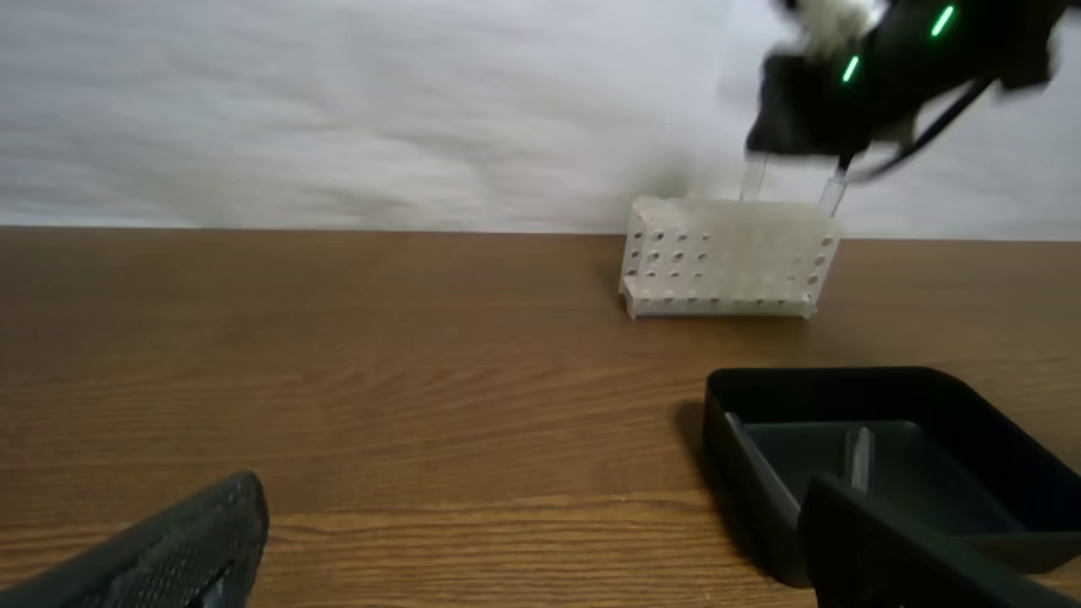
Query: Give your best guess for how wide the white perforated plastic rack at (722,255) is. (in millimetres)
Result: 103 millimetres.
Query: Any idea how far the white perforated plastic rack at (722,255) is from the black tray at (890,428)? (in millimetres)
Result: 182 millimetres.
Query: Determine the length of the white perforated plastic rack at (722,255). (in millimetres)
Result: 189 millimetres.
